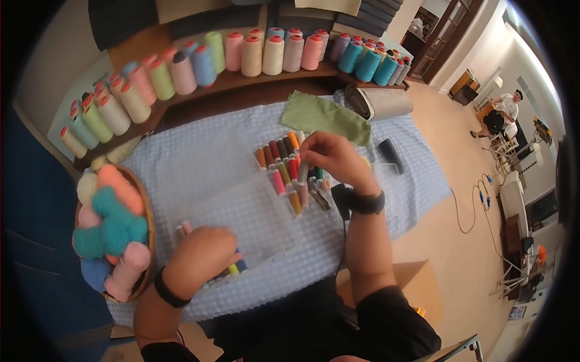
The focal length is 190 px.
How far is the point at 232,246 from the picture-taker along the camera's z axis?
277mm

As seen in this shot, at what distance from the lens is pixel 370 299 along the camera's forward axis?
0.278 m

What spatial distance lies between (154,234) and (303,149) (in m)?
0.325

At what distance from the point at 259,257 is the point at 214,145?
0.286m

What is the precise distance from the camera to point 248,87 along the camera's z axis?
0.505 meters

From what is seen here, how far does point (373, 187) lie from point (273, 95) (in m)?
0.401

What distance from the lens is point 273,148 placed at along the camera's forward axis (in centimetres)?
44.5

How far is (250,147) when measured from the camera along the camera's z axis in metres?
0.442

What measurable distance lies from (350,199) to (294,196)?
12.6cm

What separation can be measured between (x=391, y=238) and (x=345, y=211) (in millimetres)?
202

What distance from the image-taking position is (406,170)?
500 millimetres

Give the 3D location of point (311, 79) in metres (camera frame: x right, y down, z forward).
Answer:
(0.082, -0.338, 0.539)

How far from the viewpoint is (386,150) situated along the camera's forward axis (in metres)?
0.499

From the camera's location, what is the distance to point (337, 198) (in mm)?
338

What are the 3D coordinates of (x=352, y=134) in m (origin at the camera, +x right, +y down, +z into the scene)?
(0.178, -0.128, 0.465)

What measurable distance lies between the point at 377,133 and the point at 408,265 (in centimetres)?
68.6

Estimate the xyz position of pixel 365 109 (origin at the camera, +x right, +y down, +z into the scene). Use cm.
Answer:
(24.7, -22.7, 50.9)

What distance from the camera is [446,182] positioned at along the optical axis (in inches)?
20.91
